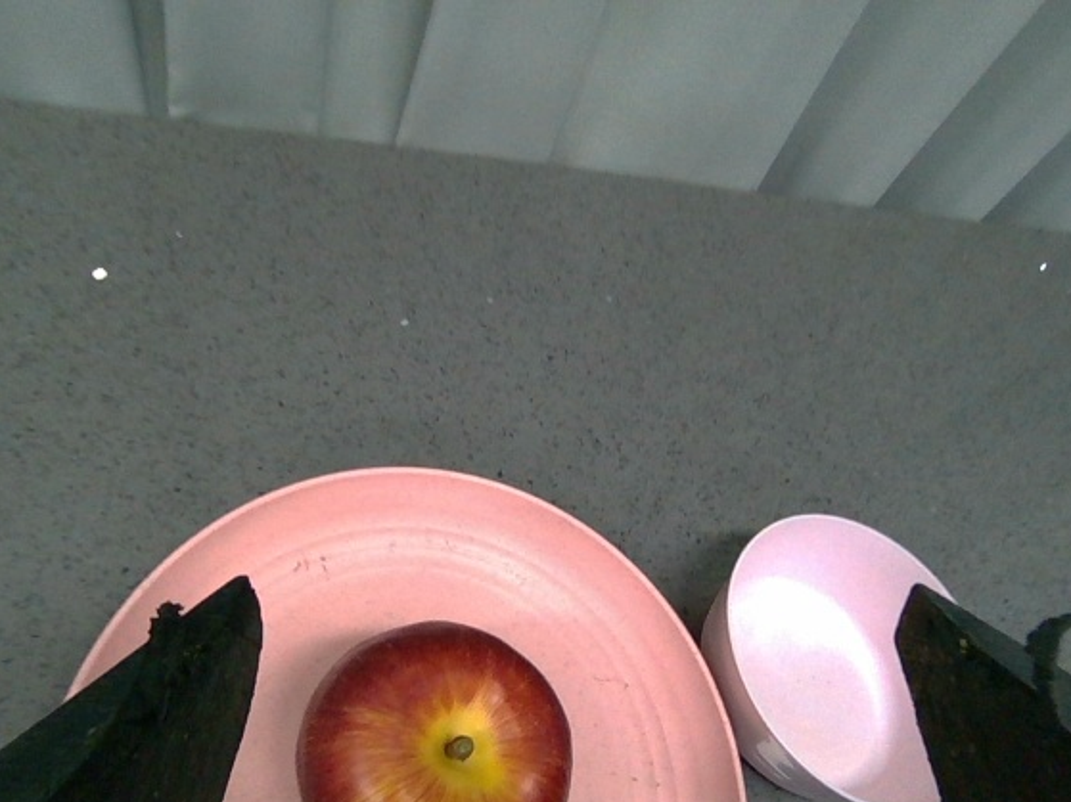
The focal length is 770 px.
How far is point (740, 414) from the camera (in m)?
0.415
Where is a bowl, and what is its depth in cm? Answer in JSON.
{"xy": [801, 621], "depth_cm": 34.6}
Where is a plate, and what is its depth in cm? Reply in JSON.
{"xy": [359, 554], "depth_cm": 29.7}
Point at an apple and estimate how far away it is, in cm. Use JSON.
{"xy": [435, 732], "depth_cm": 20.1}
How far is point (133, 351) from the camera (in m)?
0.328
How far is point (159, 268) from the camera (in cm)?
35.5
